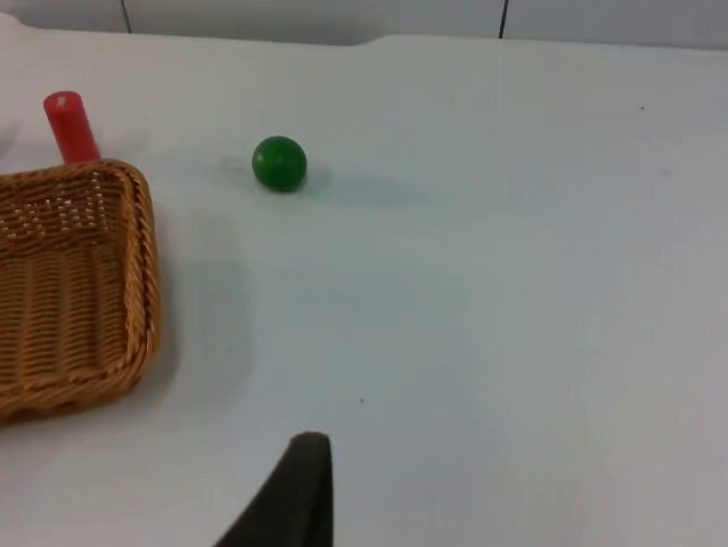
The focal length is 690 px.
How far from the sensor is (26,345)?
451 mm

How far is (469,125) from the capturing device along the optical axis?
2.108ft

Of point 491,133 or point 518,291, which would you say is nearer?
point 518,291

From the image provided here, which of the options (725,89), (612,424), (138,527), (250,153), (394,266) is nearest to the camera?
(138,527)

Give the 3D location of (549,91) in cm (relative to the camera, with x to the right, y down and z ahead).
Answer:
(17.9, -17.5, 68.0)

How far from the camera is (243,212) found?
56.1 centimetres

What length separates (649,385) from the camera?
0.453 meters

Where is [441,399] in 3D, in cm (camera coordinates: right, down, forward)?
(5.0, 8.1, 44.4)

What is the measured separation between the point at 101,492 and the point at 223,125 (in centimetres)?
35.4

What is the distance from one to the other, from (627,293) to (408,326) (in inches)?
6.40

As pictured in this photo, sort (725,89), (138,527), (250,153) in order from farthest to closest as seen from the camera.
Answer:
1. (725,89)
2. (250,153)
3. (138,527)

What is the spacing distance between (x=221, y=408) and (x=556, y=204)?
0.314m

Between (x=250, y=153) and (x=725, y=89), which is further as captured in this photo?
(x=725, y=89)

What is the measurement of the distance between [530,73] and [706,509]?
0.453 metres

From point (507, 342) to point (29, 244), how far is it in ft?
1.135

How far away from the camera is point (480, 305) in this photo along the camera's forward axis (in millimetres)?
497

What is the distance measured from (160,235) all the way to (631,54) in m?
0.509

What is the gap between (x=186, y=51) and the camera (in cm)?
72.1

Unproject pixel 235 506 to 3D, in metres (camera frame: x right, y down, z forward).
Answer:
(-0.074, 0.133, 0.395)

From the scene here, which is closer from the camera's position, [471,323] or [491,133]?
[471,323]

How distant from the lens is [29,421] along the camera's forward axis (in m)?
0.431

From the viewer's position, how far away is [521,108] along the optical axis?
2.168ft

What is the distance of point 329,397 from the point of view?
445 mm
